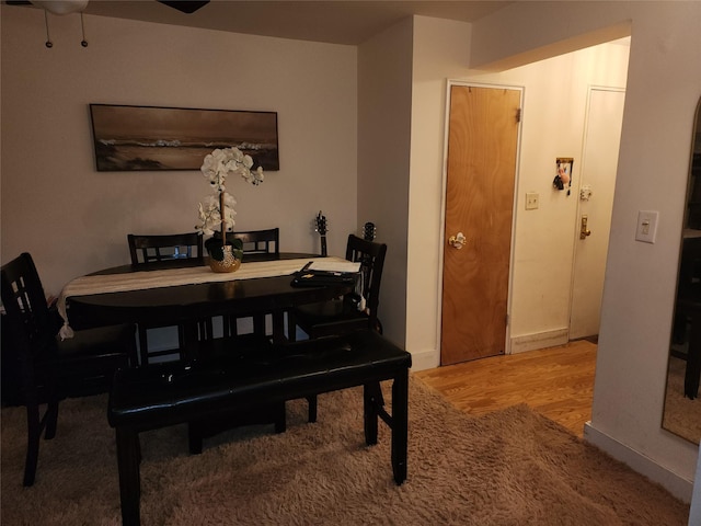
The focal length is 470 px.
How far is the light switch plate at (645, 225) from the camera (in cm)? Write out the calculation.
Opposite edges: (649, 210), (645, 243)
True span ≈ 14.0 cm
Span in pixels = √((649 − 645)² + (243 − 210)²) = 33 px
Depth = focal length × true span ÷ span in pixels = 470 × 14.0 ÷ 33 = 199.4 cm
